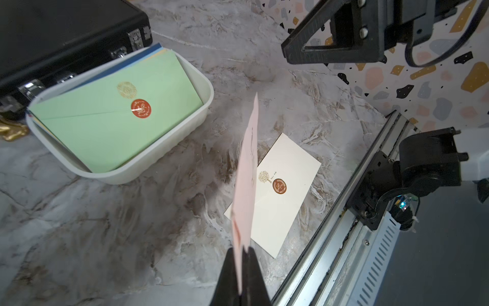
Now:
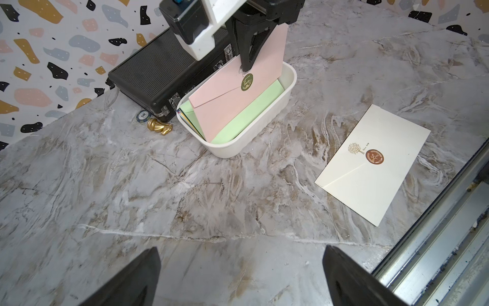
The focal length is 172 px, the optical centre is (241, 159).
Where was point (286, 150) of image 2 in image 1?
[198, 175]
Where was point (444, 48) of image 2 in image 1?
[334, 92]
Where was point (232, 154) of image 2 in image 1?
[124, 180]
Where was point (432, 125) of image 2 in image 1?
[322, 158]
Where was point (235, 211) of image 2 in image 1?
[123, 258]
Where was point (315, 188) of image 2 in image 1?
[224, 221]
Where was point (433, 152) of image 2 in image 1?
[321, 183]
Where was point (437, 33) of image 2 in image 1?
[332, 78]
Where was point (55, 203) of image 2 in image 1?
out of view
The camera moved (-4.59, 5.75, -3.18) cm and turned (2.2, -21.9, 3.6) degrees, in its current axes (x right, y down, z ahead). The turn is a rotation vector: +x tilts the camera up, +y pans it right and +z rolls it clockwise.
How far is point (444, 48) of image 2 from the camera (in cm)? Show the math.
Same point in image 1: (334, 92)
Lens distortion: small, but non-square pixels can throw off triangulation
Depth ≈ 41.8 cm
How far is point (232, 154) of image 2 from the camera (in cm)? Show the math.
Same point in image 1: (124, 180)
Lens distortion: small
With the camera's turn undone = (124, 180) rotated by (-2.2, 21.9, -3.6) degrees = (204, 187)
Disparity in y = 187 - 154 = 33 px
Pixels from centre = 187 - 159 = 28 px
Depth = (focal length × move down - pixels from centre × move ahead) / disparity = (172 × 5.75 - 28 × (-3.18)) / 33 = (989 - (-89.04)) / 33 = 1078.04 / 33 = 32.7 cm
